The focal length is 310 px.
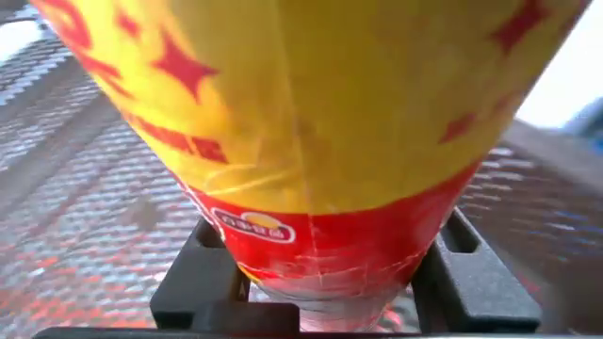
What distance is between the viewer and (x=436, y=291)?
8.0cm

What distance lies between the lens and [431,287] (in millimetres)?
83
